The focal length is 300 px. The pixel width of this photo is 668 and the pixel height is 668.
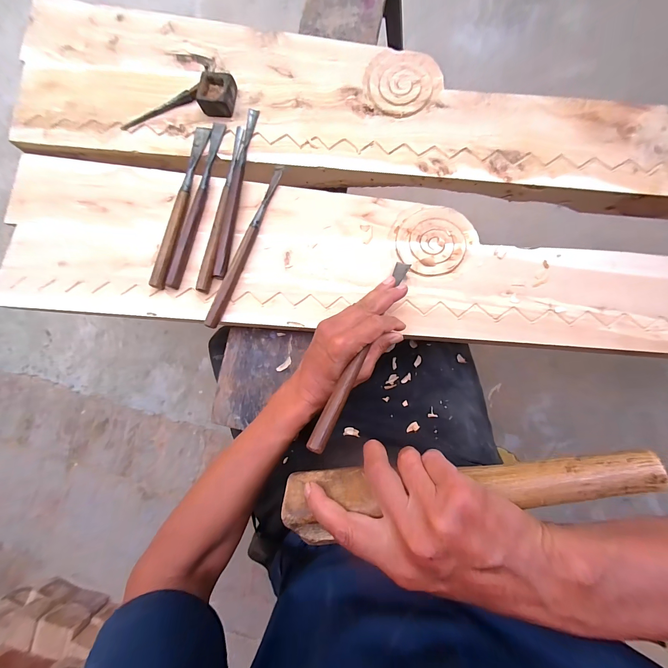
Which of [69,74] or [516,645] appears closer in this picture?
[516,645]

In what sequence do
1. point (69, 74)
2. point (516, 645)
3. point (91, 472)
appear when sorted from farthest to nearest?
point (91, 472)
point (69, 74)
point (516, 645)

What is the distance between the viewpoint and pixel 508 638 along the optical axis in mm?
219

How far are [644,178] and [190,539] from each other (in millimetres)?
702

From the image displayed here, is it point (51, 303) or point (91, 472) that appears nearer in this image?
point (51, 303)

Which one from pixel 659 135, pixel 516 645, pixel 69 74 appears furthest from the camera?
pixel 69 74

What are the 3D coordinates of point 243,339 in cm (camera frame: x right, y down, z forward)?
(-14.8, 0.9, 48.9)

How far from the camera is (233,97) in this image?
1.467 feet

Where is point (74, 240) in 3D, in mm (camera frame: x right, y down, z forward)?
(-394, -142, 455)

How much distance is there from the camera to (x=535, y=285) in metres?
0.40

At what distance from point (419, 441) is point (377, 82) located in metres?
0.54

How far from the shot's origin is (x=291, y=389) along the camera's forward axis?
0.36m

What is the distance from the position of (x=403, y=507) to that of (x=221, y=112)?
1.827 ft

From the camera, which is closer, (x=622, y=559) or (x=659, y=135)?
(x=622, y=559)

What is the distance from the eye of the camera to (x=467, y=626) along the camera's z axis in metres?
0.23

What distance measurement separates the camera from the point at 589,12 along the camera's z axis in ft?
3.45

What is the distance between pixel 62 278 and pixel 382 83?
56.8 centimetres

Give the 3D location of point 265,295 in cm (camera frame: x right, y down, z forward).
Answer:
(-9.8, -5.4, 42.7)

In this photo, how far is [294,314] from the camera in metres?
0.42

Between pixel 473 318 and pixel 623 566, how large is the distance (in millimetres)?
266

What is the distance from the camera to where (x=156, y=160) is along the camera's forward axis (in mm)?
473

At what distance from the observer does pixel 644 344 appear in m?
0.37

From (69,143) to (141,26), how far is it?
0.733 feet
